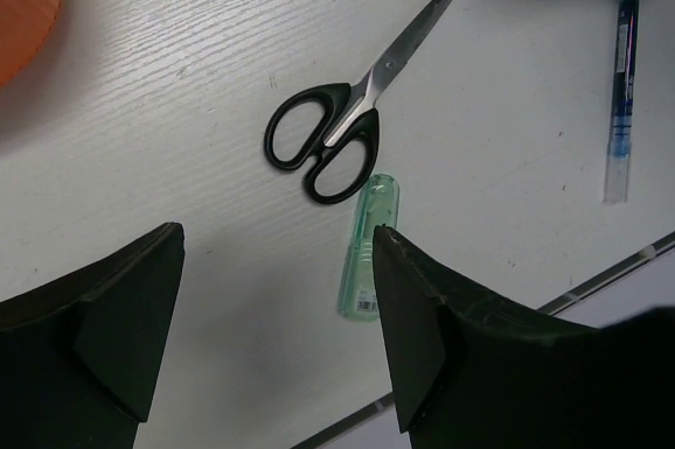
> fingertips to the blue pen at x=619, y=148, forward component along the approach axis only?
The blue pen at x=619, y=148: 124 mm.
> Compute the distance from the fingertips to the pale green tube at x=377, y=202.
That's about 125 mm.
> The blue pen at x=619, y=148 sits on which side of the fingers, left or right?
Pretty sure it's right.
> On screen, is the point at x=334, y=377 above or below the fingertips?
The point at x=334, y=377 appears below the fingertips in the picture.
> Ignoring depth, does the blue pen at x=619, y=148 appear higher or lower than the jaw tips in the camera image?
In the camera image, the blue pen at x=619, y=148 appears higher than the jaw tips.
